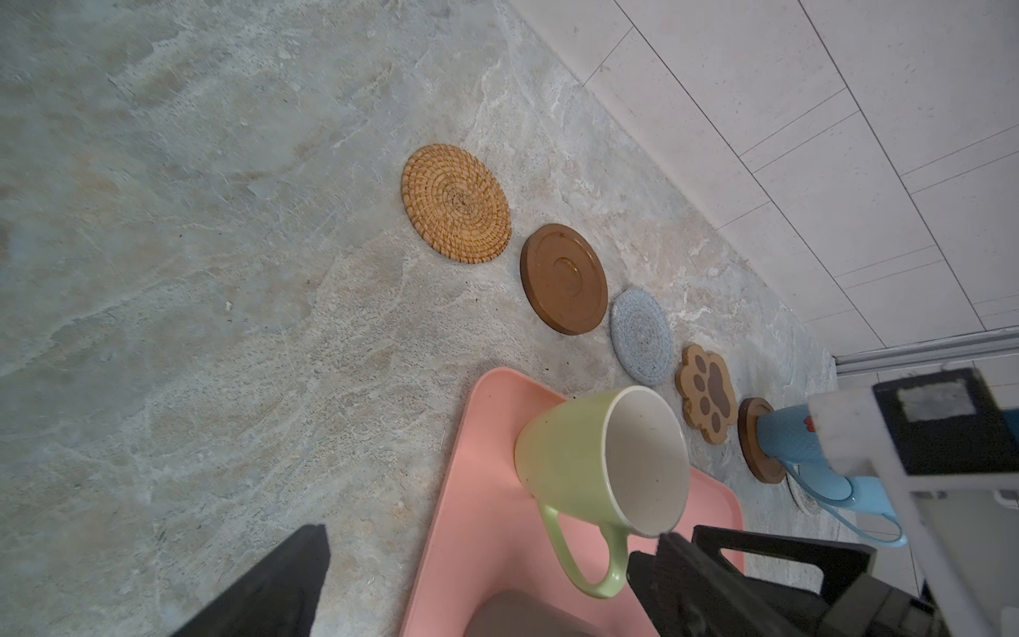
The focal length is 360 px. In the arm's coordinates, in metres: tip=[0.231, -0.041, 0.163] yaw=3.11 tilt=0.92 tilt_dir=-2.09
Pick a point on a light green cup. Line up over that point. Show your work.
Light green cup: pixel (599, 454)
Going straight down, the gripper lands at: (354, 500)
Offset right in the image ≈ 0.106 m
Offset up in the image ≈ 0.023 m
Image right, in the arm's axes = (cos(yaw), sin(yaw)) = (cos(3.11), sin(3.11)) = (-1.000, 0.032)
Image up, in the arm's axes = (-sin(yaw), cos(yaw)) = (-0.032, -1.000)
Move = offset right · image right + offset up · image up = 0.106 · (-1.000, 0.032) + 0.023 · (-0.032, -1.000) = (-0.107, -0.020) m
Target = tip + move = (0.231, -0.041) + (-0.107, -0.020) = (0.124, -0.061) m
Length of the move = √((-0.107)² + (-0.020)²) = 0.109 m
Lined up before the move (within 0.02 m)? 0.109 ≥ 0.02, so no
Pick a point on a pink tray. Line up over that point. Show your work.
Pink tray: pixel (490, 553)
Going straight down, the gripper lands at: (354, 500)
Offset right in the image ≈ 0.097 m
Offset up in the image ≈ -0.039 m
Image right, in the arm's axes = (cos(yaw), sin(yaw)) = (cos(3.11), sin(3.11)) = (-1.000, 0.032)
Image up, in the arm's axes = (-sin(yaw), cos(yaw)) = (-0.032, -1.000)
Move = offset right · image right + offset up · image up = 0.097 · (-1.000, 0.032) + (-0.039) · (-0.032, -1.000) = (-0.096, 0.042) m
Target = tip + move = (0.231, -0.041) + (-0.096, 0.042) = (0.135, 0.001) m
Length of the move = √((-0.096)² + 0.042²) = 0.105 m
Lined up before the move (within 0.02 m)? 0.105 ≥ 0.02, so no
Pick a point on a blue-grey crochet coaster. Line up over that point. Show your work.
Blue-grey crochet coaster: pixel (638, 326)
Going straight down, the gripper lands at: (354, 500)
Offset right in the image ≈ 0.295 m
Offset up in the image ≈ 0.159 m
Image right, in the arm's axes = (cos(yaw), sin(yaw)) = (cos(3.11), sin(3.11)) = (-1.000, 0.032)
Image up, in the arm's axes = (-sin(yaw), cos(yaw)) = (-0.032, -1.000)
Move = offset right · image right + offset up · image up = 0.295 · (-1.000, 0.032) + 0.159 · (-0.032, -1.000) = (-0.300, -0.150) m
Target = tip + move = (0.231, -0.041) + (-0.300, -0.150) = (-0.069, -0.191) m
Length of the move = √((-0.300)² + (-0.150)²) = 0.335 m
Lined up before the move (within 0.02 m)? 0.335 ≥ 0.02, so no
